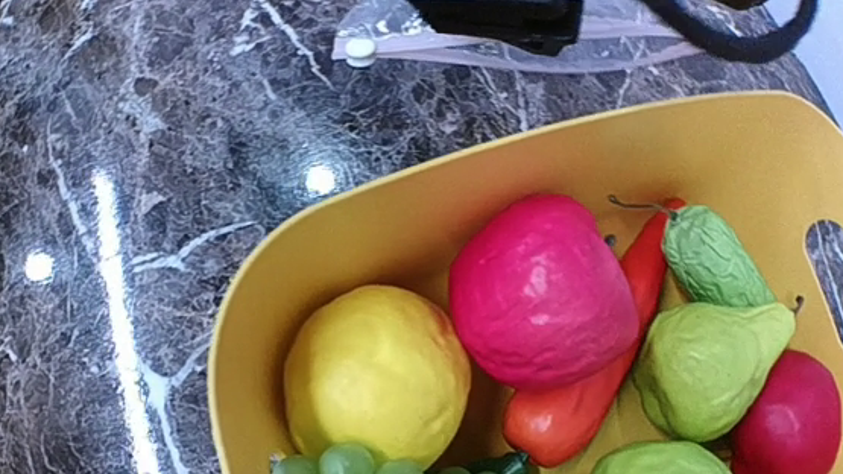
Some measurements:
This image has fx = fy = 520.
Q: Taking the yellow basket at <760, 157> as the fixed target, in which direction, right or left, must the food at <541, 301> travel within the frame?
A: right
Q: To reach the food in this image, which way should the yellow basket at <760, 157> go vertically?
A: down
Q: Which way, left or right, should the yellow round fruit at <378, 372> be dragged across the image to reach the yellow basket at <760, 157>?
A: right
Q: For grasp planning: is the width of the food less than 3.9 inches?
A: yes
